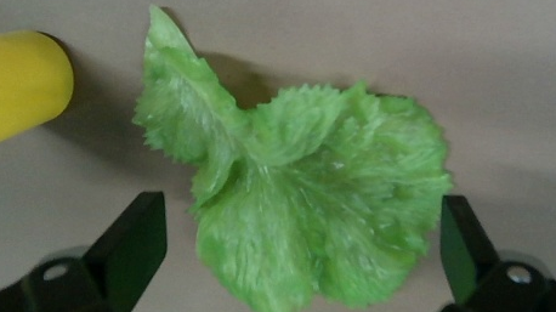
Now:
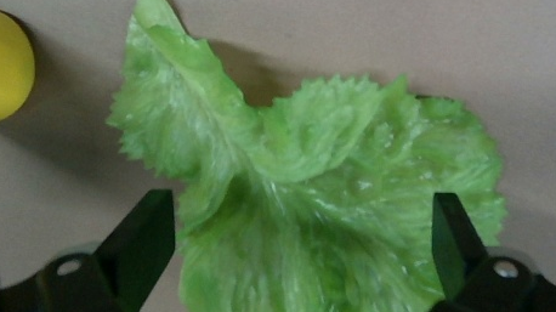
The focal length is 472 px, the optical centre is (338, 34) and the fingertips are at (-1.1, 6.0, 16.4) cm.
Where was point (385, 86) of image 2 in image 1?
[346, 90]
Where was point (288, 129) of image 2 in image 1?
[270, 126]
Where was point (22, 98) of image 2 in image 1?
[64, 103]
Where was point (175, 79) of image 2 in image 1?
[184, 85]
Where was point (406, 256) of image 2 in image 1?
[372, 221]
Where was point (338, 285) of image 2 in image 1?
[320, 244]
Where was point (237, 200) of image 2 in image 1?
[237, 180]
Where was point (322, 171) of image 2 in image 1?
[302, 156]
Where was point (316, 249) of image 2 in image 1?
[301, 216]
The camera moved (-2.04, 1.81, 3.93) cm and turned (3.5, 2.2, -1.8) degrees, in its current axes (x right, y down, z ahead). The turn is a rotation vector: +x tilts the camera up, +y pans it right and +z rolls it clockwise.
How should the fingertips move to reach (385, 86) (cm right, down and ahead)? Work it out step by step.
In image 1: (346, 90)
Lens distortion: small
With the camera's turn undone = (346, 90) rotated by (-3.5, -2.2, 1.8) degrees = (326, 119)
Shift in x = 326 - 385 = -59 px
Pixels from centre = 326 - 338 = -12 px
Depth = (focal length * move right - pixels from centre * move ahead) / shift = (472 * (-2.04) - (-12) * 3.93) / (-59) = (-962.88 - (-47.16)) / (-59) = -915.72 / (-59) = 15.5 cm
Right of the camera = (x - centre x) * depth / focal length = (385 - 338) * 15.5 / 472 = 1.5 cm
Down from the camera = (y - centre y) * depth / focal length = (86 - 34) * 15.5 / 472 = 1.7 cm
Offset = (right, down, depth) - fingertips = (1.5, 1.7, 15.5) - (-1.1, 6.0, 16.4) = (2.6, -4.3, -0.9) cm
Would closing now pinch that exact spot? no
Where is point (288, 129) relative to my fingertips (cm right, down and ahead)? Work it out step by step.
In image 1: (270, 126)
Lens distortion: small
With the camera's turn undone = (270, 126) rotated by (-3.5, -2.2, 1.8) degrees = (247, 154)
Shift in x = 247 - 288 = -41 px
Pixels from centre = 247 - 338 = -91 px
Depth = (focal length * move right - pixels from centre * move ahead) / shift = (472 * (-2.04) - (-91) * 3.93) / (-41) = (-962.88 - (-357.63)) / (-41) = -605.25 / (-41) = 14.8 cm
Right of the camera = (x - centre x) * depth / focal length = (288 - 338) * 14.8 / 472 = -1.6 cm
Down from the camera = (y - centre y) * depth / focal length = (129 - 34) * 14.8 / 472 = 3.0 cm
Offset = (right, down, depth) - fingertips = (-1.6, 3.0, 14.8) - (-1.1, 6.0, 16.4) = (-0.5, -3.0, -1.6) cm
Would closing now pinch that exact spot? no
